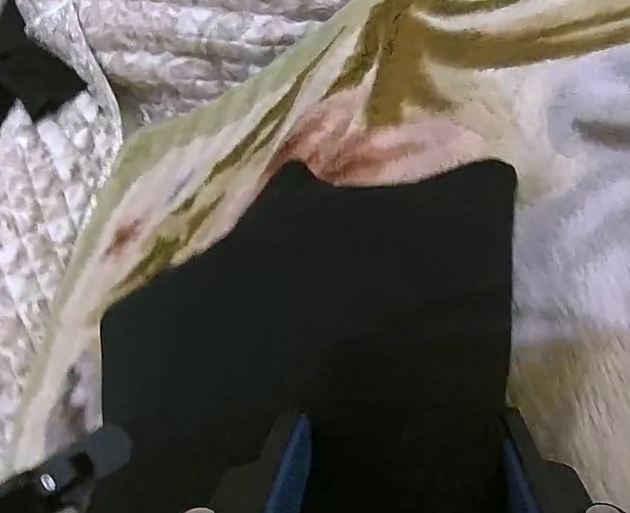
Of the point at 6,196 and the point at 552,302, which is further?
the point at 6,196

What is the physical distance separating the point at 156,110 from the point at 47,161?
0.149 metres

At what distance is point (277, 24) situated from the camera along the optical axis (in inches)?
17.68

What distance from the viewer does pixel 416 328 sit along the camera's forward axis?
0.437 feet

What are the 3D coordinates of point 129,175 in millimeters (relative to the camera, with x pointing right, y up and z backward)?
(-207, 91, -527)

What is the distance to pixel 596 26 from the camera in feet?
0.555

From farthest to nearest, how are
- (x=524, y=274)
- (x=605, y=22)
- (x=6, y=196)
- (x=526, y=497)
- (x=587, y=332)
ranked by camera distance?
(x=6, y=196)
(x=605, y=22)
(x=524, y=274)
(x=587, y=332)
(x=526, y=497)

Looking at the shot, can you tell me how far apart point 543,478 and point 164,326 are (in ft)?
0.543

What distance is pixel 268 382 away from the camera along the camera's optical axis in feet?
0.501

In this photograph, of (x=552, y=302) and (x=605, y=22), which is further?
(x=605, y=22)

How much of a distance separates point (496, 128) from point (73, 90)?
57.3cm

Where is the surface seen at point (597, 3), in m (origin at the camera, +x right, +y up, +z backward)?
(0.120, 0.116, -0.177)

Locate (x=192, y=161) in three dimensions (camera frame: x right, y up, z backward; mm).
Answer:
(-112, 87, -444)

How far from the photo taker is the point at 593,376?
0.099 m

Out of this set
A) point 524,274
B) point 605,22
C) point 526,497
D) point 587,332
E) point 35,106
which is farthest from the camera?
point 35,106

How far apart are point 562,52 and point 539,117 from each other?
40 mm

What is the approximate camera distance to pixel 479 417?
109 millimetres

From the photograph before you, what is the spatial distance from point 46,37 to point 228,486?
64.0cm

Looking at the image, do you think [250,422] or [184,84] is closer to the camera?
[250,422]

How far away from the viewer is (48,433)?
1.108ft

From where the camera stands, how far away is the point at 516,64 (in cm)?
19.2

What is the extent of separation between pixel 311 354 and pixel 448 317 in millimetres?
43

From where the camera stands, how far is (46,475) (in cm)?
15.9
